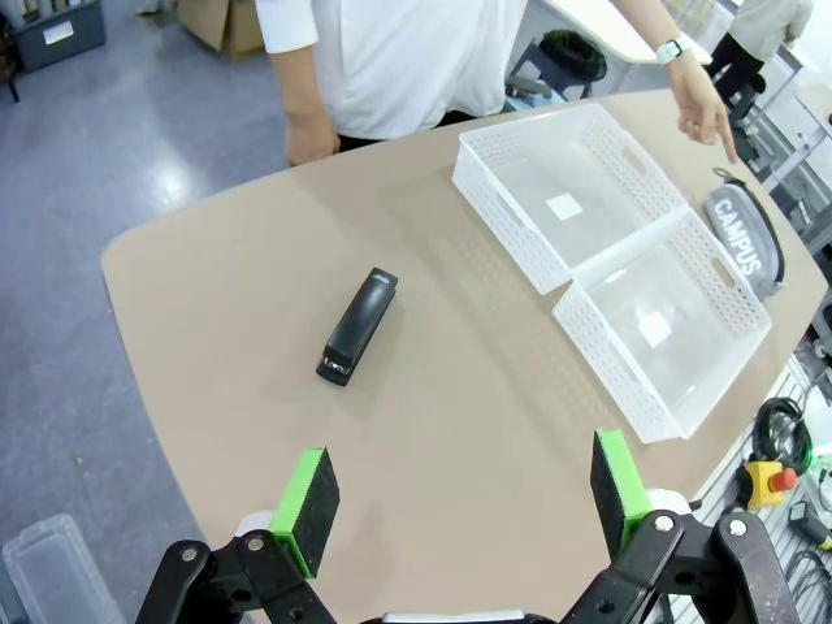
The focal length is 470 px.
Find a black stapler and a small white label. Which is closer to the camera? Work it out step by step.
Black stapler: at (351, 337), depth ~ 41.2 cm
Small white label: at (61, 31), depth ~ 157.5 cm
Depths: 41.2 < 157.5
Closer to the camera: black stapler
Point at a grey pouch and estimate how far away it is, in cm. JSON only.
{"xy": [737, 217], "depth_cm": 67.1}
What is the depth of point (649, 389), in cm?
43.9
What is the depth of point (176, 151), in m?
1.616
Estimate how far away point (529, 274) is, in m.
0.547
